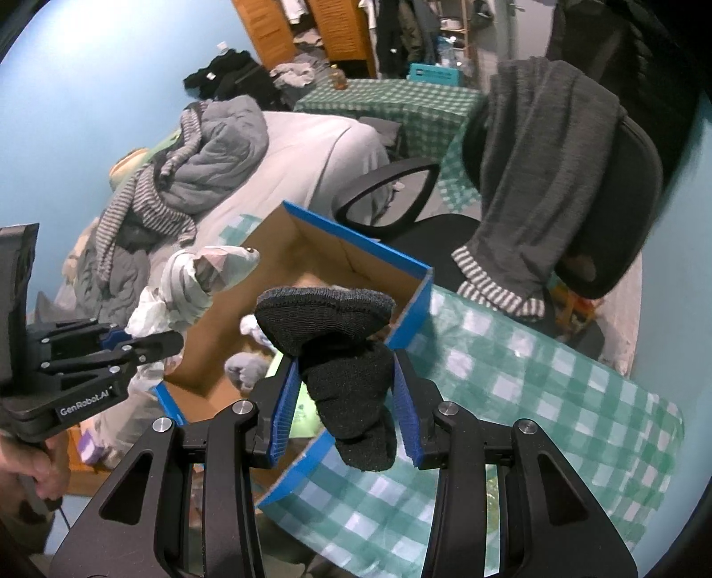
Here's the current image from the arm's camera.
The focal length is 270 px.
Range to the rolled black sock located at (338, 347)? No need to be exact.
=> That's 11 centimeters.
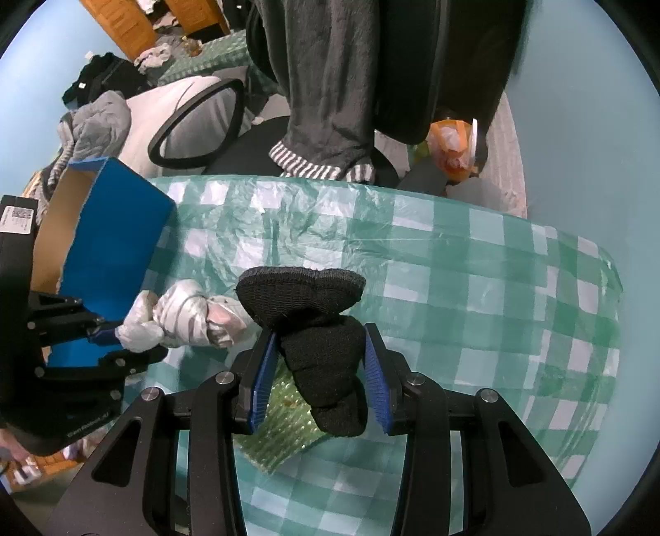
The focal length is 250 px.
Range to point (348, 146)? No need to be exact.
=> That's 46 centimeters.
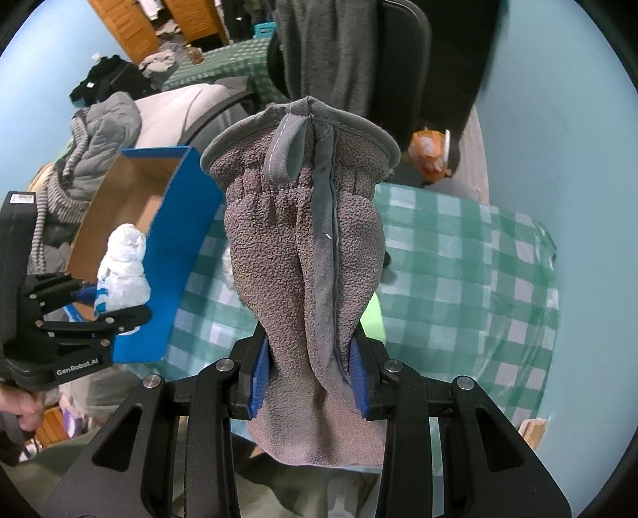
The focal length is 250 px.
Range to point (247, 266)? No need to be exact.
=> That's 10 centimeters.
